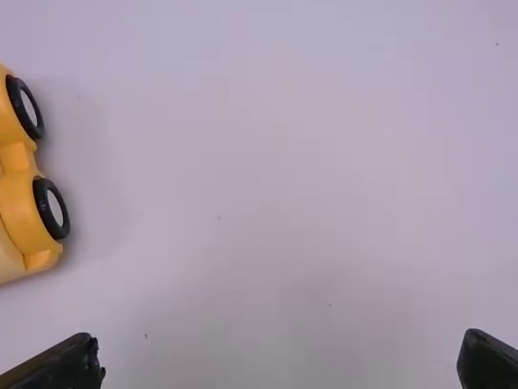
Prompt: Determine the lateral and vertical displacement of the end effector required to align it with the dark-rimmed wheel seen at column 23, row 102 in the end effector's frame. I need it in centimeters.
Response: left by 10.7 cm, up by 4.9 cm

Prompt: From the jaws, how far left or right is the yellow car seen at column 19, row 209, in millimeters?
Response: left by 94 mm

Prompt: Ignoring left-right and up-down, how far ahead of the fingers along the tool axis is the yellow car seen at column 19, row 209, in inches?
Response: 2.0 in

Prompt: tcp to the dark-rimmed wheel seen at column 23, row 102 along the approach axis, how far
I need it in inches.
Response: 3.5 in

